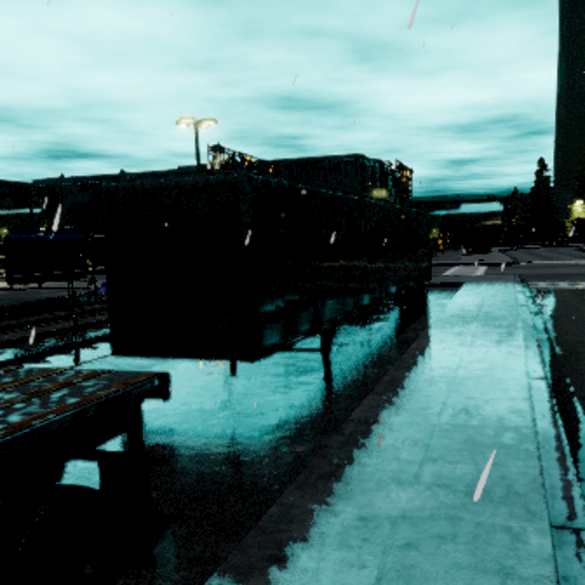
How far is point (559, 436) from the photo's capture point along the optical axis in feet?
21.1

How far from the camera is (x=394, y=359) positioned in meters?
13.4

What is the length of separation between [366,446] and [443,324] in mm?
9308

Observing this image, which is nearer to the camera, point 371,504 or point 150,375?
point 371,504

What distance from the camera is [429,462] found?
609cm

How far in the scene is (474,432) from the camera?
22.5ft

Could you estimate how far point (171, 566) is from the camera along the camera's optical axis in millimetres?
5422

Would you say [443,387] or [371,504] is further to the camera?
[443,387]

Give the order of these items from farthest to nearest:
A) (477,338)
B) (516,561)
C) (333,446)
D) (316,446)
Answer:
(477,338) → (316,446) → (333,446) → (516,561)

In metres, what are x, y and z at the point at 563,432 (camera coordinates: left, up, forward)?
(-3.37, -1.75, 6.55)

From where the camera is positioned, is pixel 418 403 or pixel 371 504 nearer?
pixel 371 504

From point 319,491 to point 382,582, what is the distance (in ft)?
5.24

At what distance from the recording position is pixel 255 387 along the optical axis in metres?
11.7

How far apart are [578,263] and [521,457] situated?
45177 mm

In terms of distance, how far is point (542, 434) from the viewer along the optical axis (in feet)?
21.5

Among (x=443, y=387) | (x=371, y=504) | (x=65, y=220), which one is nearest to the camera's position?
(x=371, y=504)

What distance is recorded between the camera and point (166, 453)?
833 centimetres

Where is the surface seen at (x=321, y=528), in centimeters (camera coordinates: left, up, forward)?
(-29, -205, 491)

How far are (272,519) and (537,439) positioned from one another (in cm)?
340

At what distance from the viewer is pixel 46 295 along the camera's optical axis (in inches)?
1343

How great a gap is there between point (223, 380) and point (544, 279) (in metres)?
25.2

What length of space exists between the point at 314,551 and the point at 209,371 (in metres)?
9.02

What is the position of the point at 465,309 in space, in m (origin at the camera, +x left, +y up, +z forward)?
(-5.96, -0.61, 18.31)
